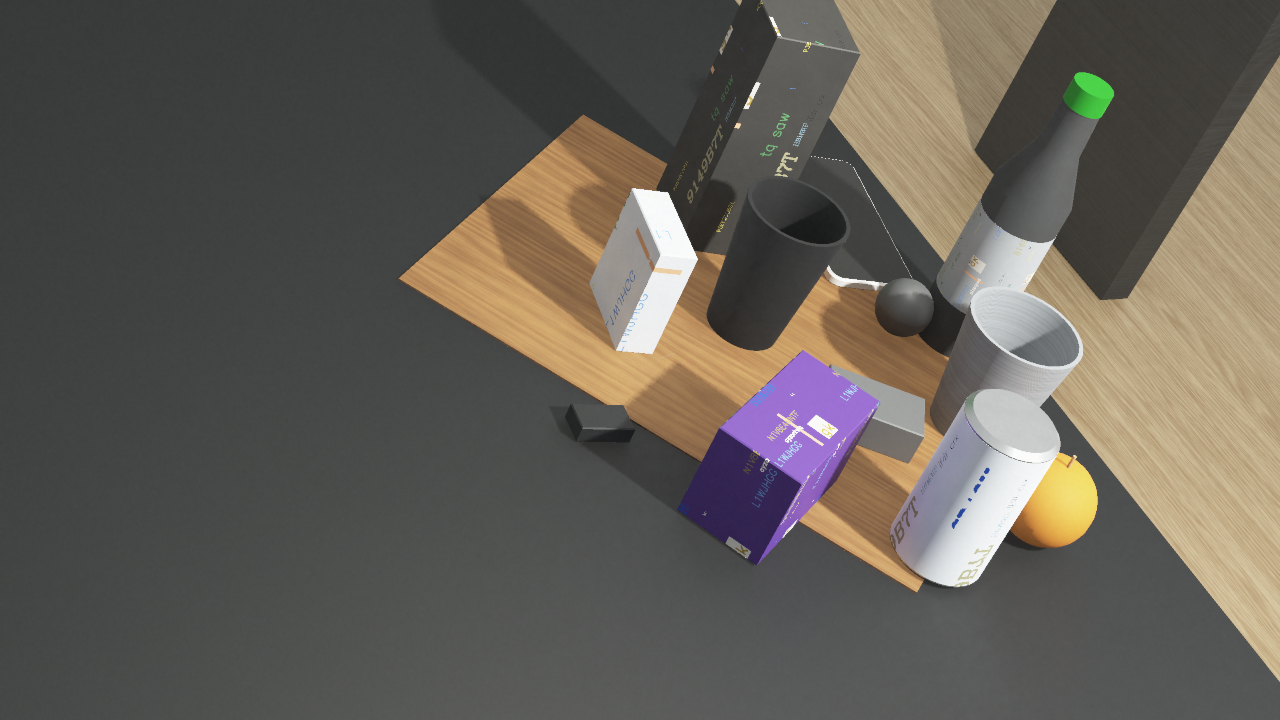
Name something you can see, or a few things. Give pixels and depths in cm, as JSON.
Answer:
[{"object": "can", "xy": [974, 487], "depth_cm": 148.7}]

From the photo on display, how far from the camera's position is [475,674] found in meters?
1.334

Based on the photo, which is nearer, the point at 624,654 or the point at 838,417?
the point at 624,654

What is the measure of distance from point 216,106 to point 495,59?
0.261 metres

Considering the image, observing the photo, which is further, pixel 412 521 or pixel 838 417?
pixel 838 417

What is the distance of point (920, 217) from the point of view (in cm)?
315.2

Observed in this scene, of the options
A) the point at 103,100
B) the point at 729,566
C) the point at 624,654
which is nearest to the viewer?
the point at 624,654

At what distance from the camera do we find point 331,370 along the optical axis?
4.876 ft

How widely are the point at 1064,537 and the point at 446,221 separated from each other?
0.472 meters

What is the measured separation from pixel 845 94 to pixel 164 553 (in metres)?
2.140

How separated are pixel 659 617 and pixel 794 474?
0.396 ft

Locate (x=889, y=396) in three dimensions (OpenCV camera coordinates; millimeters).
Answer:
(171, 25, 1632)

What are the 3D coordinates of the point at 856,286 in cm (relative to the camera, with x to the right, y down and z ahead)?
(16.0, -5.4, 176.6)

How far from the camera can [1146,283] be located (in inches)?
127.38

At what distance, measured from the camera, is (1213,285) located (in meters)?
3.298

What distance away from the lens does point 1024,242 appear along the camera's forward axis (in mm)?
1679

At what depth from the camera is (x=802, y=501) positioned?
149.7 cm

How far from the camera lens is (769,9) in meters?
1.639
